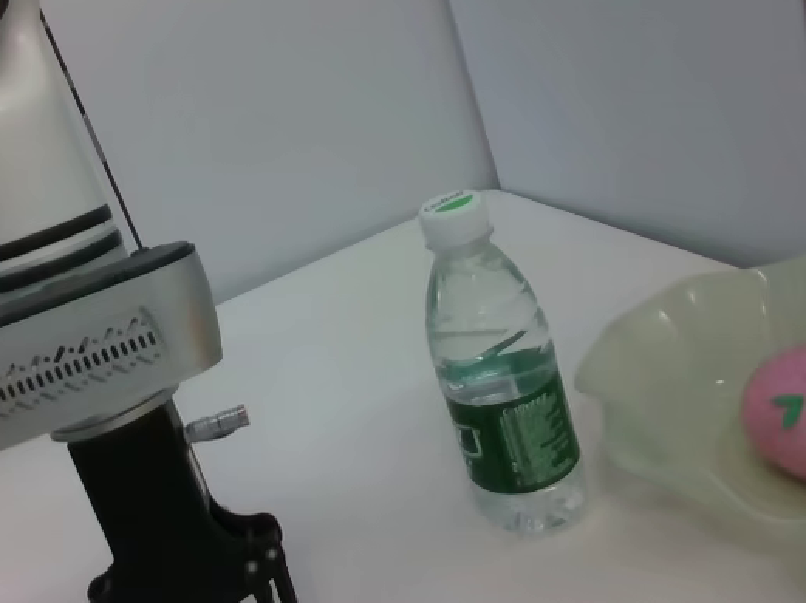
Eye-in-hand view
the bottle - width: 59mm
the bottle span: 184mm
